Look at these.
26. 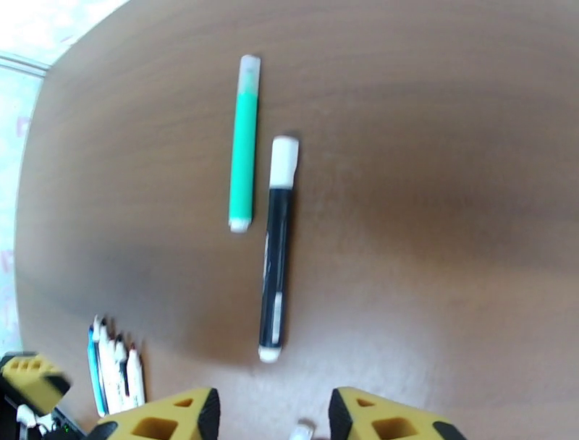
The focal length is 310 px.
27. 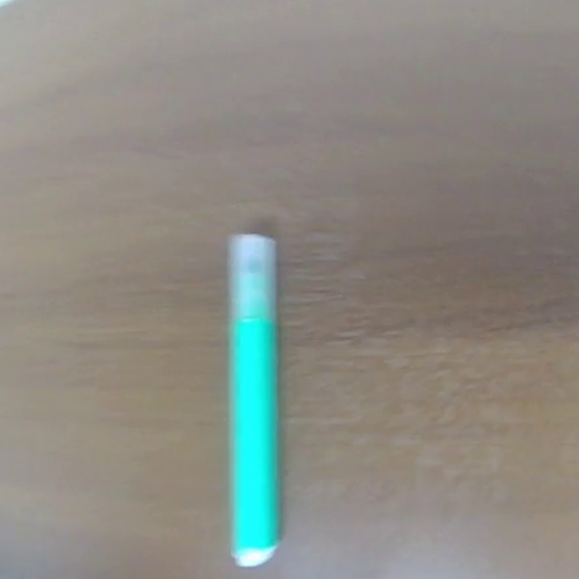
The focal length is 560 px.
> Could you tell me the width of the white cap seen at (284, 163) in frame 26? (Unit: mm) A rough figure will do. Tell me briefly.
17 mm wide.
